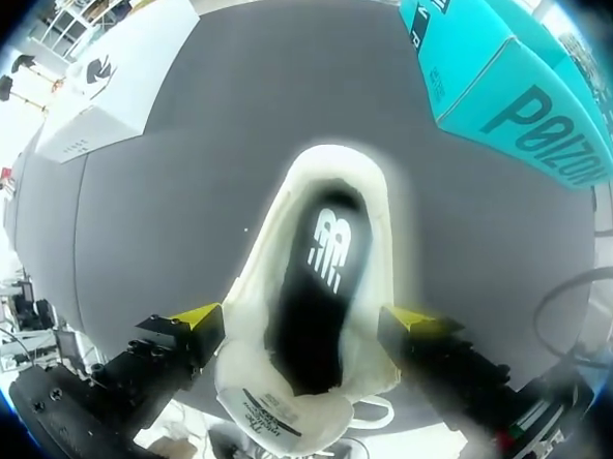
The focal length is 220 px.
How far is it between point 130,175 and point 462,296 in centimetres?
44.5

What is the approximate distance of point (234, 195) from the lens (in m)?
0.211

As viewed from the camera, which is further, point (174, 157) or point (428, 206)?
point (174, 157)

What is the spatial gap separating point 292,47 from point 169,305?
36.6 cm

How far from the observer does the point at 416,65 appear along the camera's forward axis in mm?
203

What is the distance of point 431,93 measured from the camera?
19.2cm

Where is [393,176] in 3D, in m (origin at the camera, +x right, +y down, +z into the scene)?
(0.087, -0.053, 0.200)

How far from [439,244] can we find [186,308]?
0.282m

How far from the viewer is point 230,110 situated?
0.217m

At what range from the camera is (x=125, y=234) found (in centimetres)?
22.2

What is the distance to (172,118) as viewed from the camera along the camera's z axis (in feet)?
0.735

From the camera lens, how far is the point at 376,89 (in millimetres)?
205

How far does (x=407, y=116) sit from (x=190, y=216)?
0.869ft

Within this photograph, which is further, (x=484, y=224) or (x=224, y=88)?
(x=224, y=88)

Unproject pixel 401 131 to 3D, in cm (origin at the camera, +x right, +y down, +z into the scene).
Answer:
(10.1, -10.4, 20.1)

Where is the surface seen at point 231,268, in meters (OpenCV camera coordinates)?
(-0.075, 0.039, 0.208)

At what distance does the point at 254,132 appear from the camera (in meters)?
0.213

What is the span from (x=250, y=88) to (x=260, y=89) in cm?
1.4

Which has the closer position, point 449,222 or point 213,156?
point 449,222

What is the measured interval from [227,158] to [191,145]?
0.188 ft

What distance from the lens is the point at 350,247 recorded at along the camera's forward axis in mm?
155
